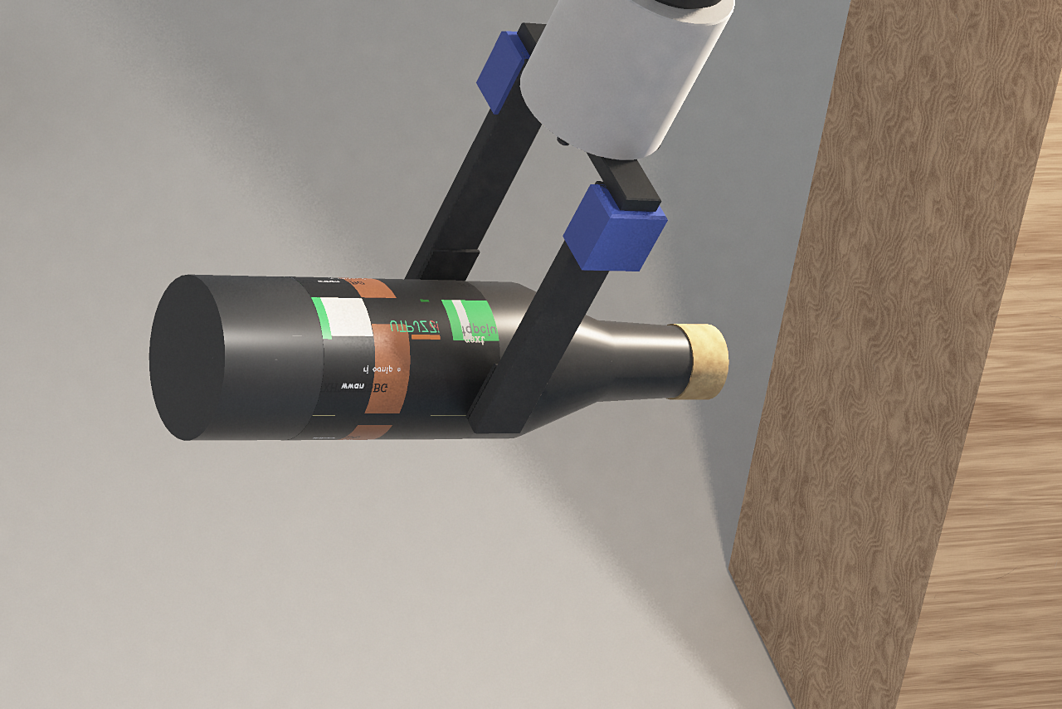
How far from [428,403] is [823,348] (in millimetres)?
1222

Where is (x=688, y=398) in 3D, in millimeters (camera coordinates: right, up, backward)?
(62, -18, -1351)

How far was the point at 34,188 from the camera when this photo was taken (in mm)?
2981

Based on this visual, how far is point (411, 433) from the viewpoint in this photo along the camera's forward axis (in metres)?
1.27

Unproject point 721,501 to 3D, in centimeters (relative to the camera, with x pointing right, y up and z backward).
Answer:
(15.3, -11.8, -274.6)

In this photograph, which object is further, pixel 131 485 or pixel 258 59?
pixel 258 59

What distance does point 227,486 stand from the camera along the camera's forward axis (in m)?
2.67

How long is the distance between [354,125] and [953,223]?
1017mm

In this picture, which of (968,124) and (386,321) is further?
(968,124)

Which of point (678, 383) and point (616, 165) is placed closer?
point (616, 165)

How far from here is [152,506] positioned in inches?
103.95

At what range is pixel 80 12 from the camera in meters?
3.24

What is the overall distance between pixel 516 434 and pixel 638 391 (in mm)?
59

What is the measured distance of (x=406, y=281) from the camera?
127.5 centimetres

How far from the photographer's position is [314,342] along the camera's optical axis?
1.23 metres

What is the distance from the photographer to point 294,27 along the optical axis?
3270 mm

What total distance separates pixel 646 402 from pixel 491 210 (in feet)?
5.12
